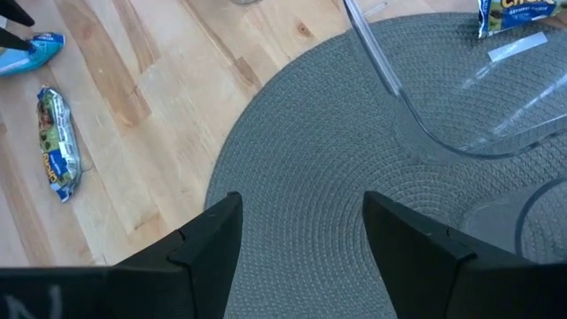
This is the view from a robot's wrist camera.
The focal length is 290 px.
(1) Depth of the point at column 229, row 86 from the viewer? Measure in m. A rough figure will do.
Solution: I'd estimate 0.28 metres.
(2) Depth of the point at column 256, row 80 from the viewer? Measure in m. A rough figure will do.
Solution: I'd estimate 0.28 metres.
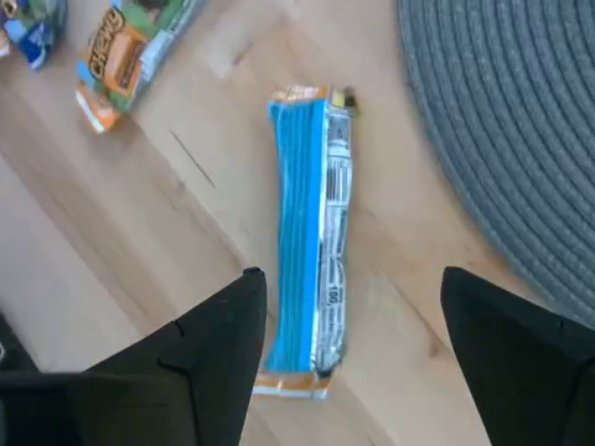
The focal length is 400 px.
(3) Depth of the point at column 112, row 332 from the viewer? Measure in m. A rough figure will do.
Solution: I'd estimate 0.22 metres.
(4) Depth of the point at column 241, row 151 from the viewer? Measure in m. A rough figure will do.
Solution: I'd estimate 0.19 metres.
